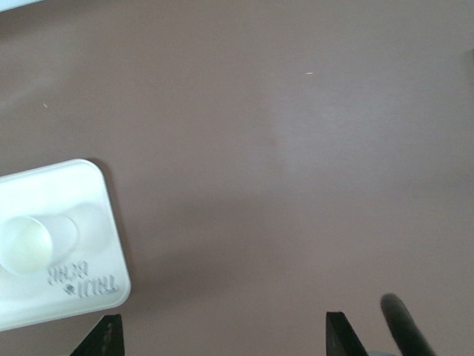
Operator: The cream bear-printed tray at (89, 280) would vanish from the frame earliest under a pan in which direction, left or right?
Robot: Right.
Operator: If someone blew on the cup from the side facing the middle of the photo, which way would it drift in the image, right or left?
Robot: Left.
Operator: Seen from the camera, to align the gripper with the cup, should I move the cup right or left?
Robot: Right.
